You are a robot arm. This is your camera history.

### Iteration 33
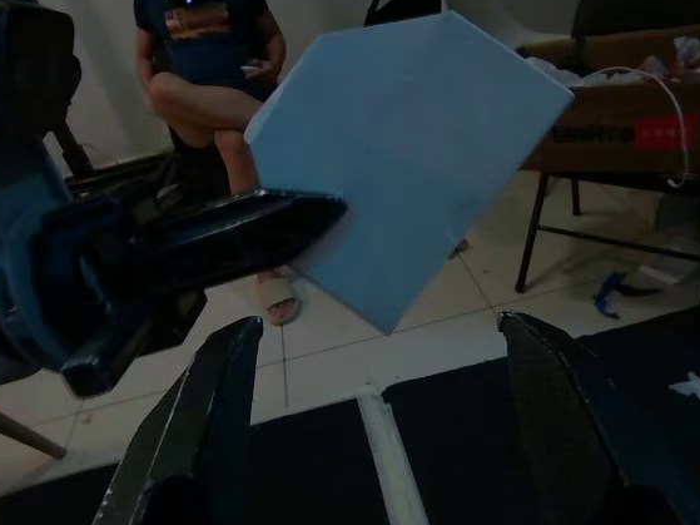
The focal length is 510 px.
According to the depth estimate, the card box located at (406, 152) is 0.17 m from the camera.

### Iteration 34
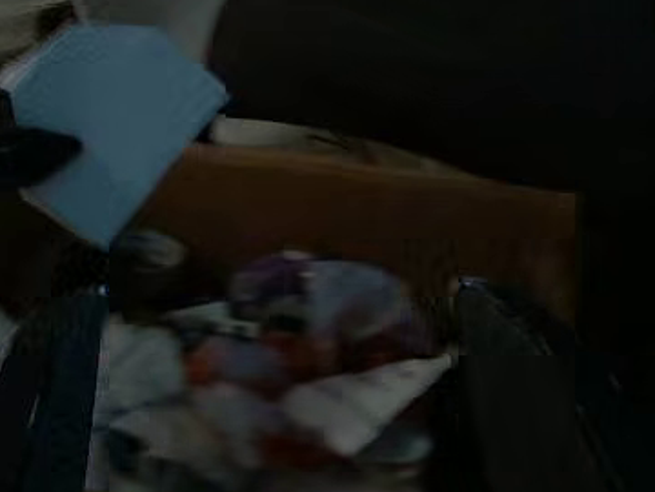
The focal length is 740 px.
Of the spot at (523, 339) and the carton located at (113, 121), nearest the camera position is the spot at (523, 339).
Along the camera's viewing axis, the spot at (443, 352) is 0.47 m out.
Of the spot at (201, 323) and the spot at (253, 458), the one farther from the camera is the spot at (201, 323).

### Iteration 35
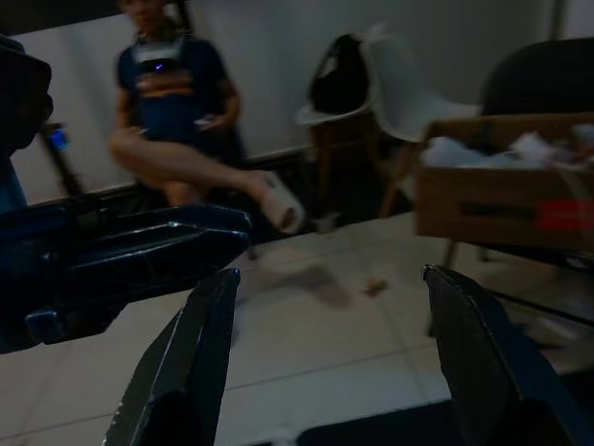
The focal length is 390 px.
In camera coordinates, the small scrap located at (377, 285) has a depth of 1.31 m.
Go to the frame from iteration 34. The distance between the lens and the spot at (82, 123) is 0.34 m.
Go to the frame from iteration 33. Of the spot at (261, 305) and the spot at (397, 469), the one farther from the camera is the spot at (261, 305).
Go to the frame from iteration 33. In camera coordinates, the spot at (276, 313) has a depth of 1.39 m.
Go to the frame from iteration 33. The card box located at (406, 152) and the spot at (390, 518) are 0.86 m apart.
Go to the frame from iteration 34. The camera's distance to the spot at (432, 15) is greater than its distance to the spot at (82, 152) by 0.21 m.
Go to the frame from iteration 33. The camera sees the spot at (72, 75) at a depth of 0.18 m.
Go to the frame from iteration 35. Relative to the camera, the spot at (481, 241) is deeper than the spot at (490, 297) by 0.76 m.
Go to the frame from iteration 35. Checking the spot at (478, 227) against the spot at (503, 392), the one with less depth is the spot at (503, 392).
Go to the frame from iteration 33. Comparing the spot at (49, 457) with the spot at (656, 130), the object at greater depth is the spot at (49, 457).
